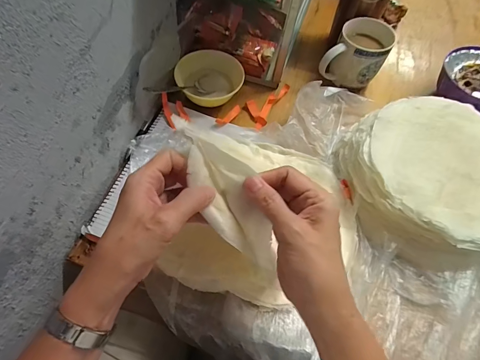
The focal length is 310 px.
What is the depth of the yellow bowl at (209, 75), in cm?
54.0
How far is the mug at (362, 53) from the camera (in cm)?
54.7
